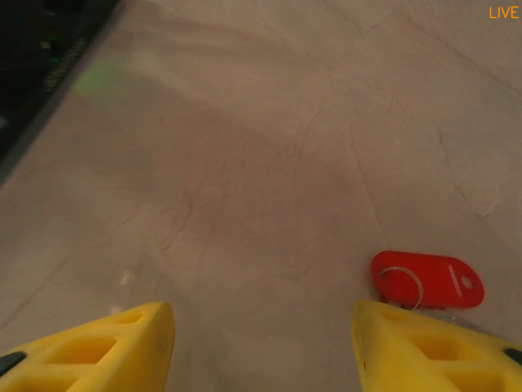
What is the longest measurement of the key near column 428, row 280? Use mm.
48 mm.
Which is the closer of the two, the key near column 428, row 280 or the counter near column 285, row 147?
The key.
